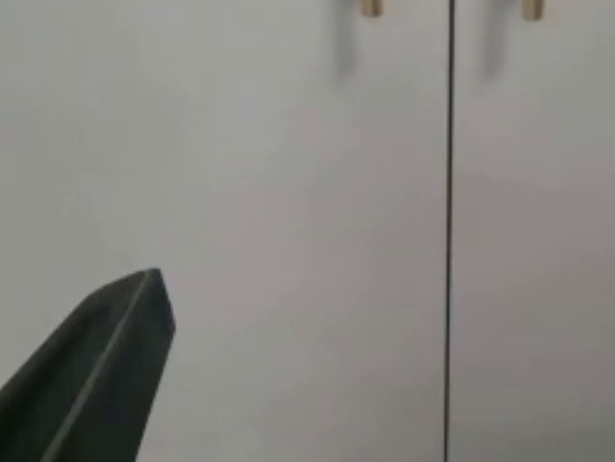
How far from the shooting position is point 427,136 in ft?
1.479

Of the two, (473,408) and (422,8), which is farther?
(473,408)

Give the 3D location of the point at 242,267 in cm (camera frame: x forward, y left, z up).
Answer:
(52.2, 3.9, -2.3)

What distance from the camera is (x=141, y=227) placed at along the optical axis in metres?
0.514

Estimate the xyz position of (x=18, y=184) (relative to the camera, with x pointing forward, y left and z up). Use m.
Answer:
(0.509, 0.165, 0.025)

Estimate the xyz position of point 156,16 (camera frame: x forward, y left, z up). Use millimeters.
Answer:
(434, 72, 105)

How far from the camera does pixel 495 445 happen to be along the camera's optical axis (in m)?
0.596

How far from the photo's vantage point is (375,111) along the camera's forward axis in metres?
0.446

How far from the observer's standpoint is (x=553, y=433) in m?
0.580

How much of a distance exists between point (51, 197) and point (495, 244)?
0.263 meters

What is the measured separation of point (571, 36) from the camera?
1.333 feet

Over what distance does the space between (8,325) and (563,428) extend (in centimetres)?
39.6

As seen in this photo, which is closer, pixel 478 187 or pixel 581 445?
pixel 478 187

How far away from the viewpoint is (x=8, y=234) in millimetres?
533

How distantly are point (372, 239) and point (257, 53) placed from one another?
128mm

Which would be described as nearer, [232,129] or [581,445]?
[232,129]

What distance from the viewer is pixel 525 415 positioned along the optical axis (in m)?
0.572

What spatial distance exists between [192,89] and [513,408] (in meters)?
0.309

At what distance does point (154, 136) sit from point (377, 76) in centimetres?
12.9

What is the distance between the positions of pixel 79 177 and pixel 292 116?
133 mm

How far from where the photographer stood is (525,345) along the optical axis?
0.531 meters
